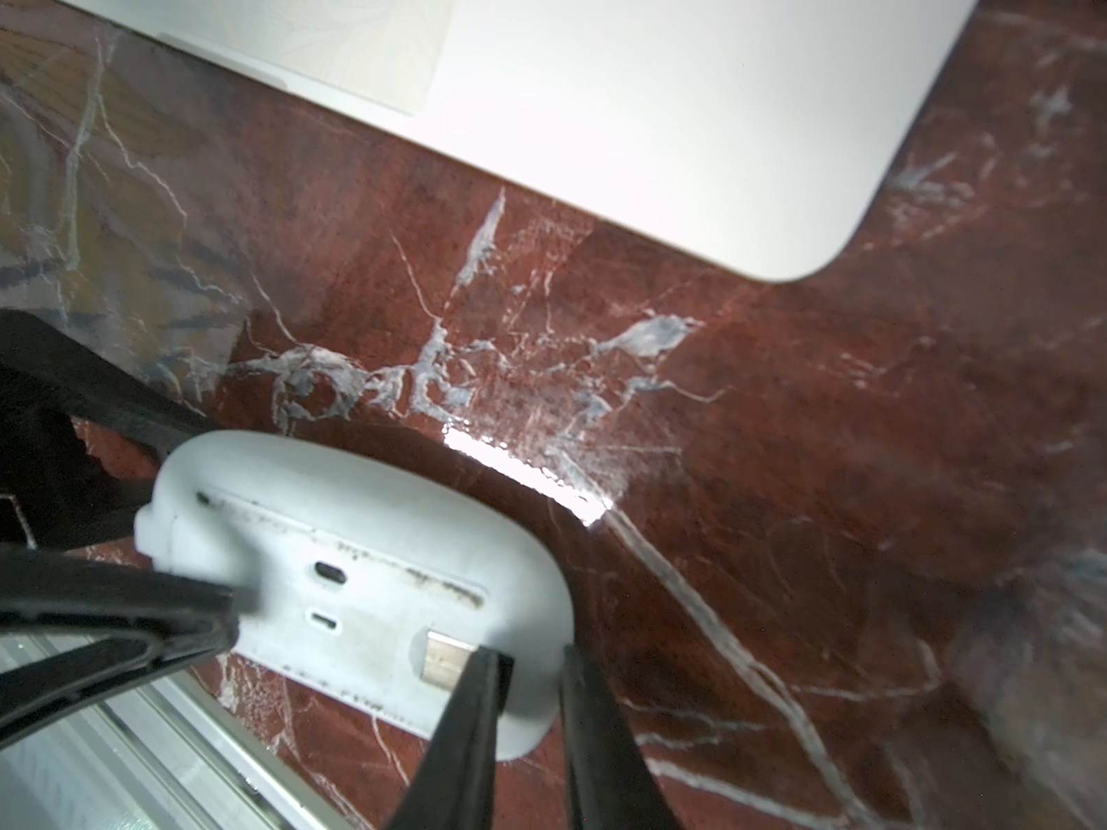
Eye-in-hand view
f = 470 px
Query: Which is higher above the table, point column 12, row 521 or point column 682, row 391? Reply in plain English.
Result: Point column 12, row 521 is higher.
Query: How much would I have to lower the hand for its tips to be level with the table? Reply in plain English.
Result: The drop is 19 mm.
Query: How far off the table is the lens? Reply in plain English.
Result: It's 99 mm up.
